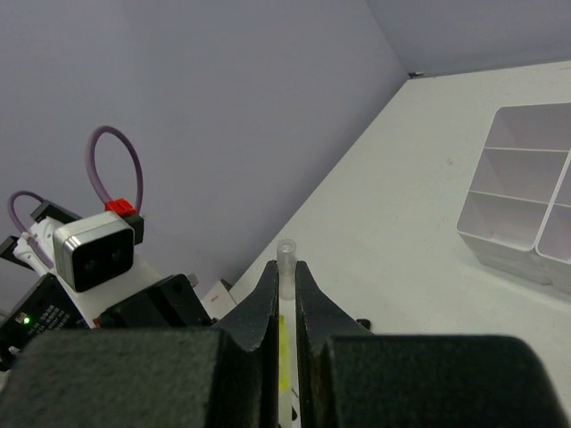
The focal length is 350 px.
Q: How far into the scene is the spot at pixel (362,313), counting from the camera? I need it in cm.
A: 53 centimeters
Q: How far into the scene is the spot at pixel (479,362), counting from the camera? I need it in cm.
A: 3 centimeters
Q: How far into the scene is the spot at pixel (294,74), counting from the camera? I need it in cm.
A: 81 centimeters
